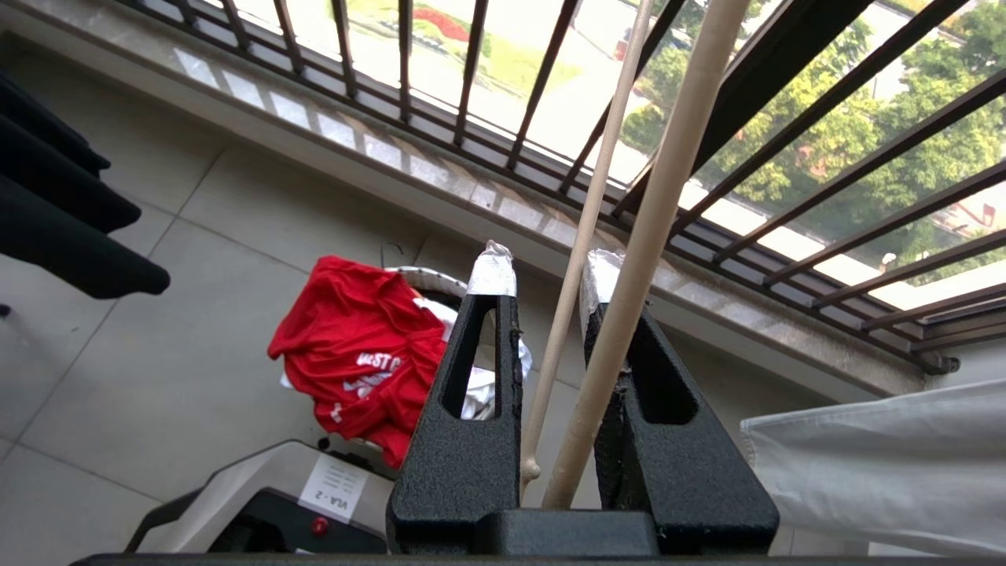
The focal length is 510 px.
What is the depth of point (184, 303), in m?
1.27
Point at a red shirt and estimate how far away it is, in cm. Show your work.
Pixel: (357, 354)
Opposite edges: (323, 425), (403, 278)
Apparent size = sqrt((403 - 323)^2 + (425 - 278)^2) = 167 px
Physical size ≈ 30.9 cm
Distance = focal length * physical size / apparent size = 510 * 30.9 / 167 = 94.4 cm
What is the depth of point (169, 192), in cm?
134.7
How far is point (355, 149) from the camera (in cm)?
116.5
